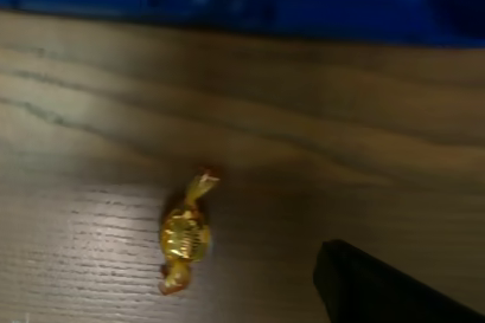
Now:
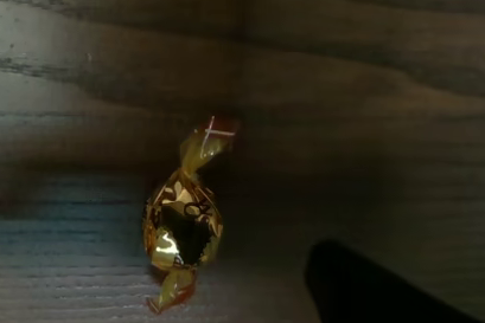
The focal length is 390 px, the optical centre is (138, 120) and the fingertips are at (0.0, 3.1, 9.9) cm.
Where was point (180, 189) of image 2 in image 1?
[185, 211]
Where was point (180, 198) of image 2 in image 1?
[185, 215]
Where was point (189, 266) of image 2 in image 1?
[186, 259]
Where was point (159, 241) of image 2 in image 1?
[169, 243]
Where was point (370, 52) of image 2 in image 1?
[301, 141]
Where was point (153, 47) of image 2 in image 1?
[173, 126]
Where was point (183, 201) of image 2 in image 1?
[186, 217]
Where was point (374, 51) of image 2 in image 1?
[303, 141]
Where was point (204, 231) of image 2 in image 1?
[196, 237]
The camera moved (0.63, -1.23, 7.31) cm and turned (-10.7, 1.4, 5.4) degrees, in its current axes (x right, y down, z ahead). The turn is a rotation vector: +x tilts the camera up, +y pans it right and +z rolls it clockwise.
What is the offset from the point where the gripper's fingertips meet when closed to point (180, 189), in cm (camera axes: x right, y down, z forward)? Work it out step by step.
In image 1: (185, 211)
Lens distortion: small
With the camera's turn undone = (185, 211) rotated by (10.7, -1.4, -5.4) degrees = (179, 132)
Parallax in y = 132 − 189 = -57 px
Pixels from centre = 132 − 120 = 12 px
Depth = (focal length × move down − pixels from centre × move ahead) ÷ parallax = (390 × (-1.23) − 12 × 7.31) ÷ (-57) = (-479.7 − 87.72) ÷ (-57) = -567.42 ÷ (-57) = 10.0 cm
Right of the camera = (x − centre x) × depth ÷ focal length = (180 − 138) × 10.0 ÷ 390 = 1.1 cm
Down from the camera = (y − centre y) × depth ÷ focal length = (189 − 120) × 10.0 ÷ 390 = 1.8 cm
From the fingertips = (right, down, depth) − fingertips = (1.1, 1.8, 10.0) − (0.0, 3.1, 9.9) = (1.1, -1.3, 0.1) cm
Would the fingertips close on that exact spot? maybe
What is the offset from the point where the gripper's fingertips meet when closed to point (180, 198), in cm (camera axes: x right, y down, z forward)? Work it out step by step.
In image 1: (185, 215)
Lens distortion: small
With the camera's turn undone = (185, 215) rotated by (10.7, -1.4, -5.4) degrees = (179, 136)
Parallax in y = 136 − 198 = -62 px
Pixels from centre = 136 − 120 = 16 px
Depth = (focal length × move down − pixels from centre × move ahead) ÷ parallax = (390 × (-1.23) − 16 × 7.31) ÷ (-62) = (-479.7 − 116.96) ÷ (-62) = -596.66 ÷ (-62) = 9.6 cm
Right of the camera = (x − centre x) × depth ÷ focal length = (180 − 138) × 9.6 ÷ 390 = 1.0 cm
Down from the camera = (y − centre y) × depth ÷ focal length = (198 − 120) × 9.6 ÷ 390 = 1.9 cm
From the fingertips = (right, down, depth) − fingertips = (1.0, 1.9, 9.6) − (0.0, 3.1, 9.9) = (1.0, -1.2, -0.3) cm
Would the fingertips close on that exact spot? maybe
